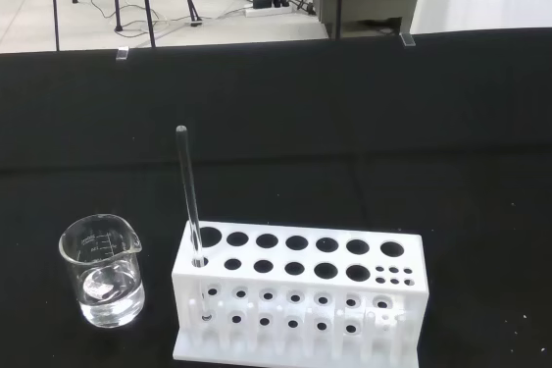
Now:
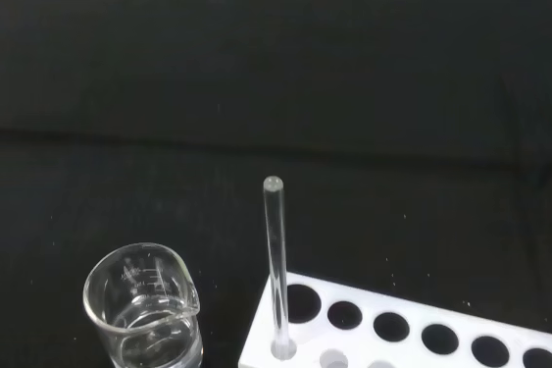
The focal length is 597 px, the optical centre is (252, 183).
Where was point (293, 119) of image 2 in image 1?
[192, 141]
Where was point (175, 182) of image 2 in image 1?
[108, 192]
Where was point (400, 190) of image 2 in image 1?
[273, 179]
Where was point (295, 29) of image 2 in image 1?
[186, 80]
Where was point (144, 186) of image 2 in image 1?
[83, 198]
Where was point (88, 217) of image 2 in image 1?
[42, 223]
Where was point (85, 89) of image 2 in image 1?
[24, 137]
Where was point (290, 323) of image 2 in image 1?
[203, 247]
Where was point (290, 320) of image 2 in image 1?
[203, 246]
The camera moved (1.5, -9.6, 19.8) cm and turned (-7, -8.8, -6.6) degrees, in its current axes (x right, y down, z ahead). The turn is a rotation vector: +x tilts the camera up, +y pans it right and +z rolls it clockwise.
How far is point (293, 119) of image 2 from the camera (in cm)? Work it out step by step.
Match in image 1: (192, 141)
Lens distortion: small
Corrected for the turn = (192, 141) rotated by (7, 8.8, 6.6) degrees = (293, 66)
Shift in y = 66 − 119 = -53 px
Pixels from centre = 66 − 183 = -117 px
Depth = (focal length × move down − pixels from centre × move ahead) ÷ shift = (597 × (-9.6) − (-117) × 19.8) ÷ (-53) = (-5731.2 − (-2316.6)) ÷ (-53) = -3414.6 ÷ (-53) = 64.4 cm
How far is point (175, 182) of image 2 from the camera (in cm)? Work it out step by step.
Match in image 1: (108, 192)
Lens distortion: small
Corrected for the turn = (108, 192) rotated by (7, 8.8, 6.6) degrees = (206, 108)
Shift in y = 108 − 182 = -74 px
Pixels from centre = 108 − 183 = -75 px
Depth = (focal length × move down − pixels from centre × move ahead) ÷ shift = (597 × (-9.6) − (-75) × 19.8) ÷ (-74) = (-5731.2 − (-1485)) ÷ (-74) = -4246.2 ÷ (-74) = 57.4 cm
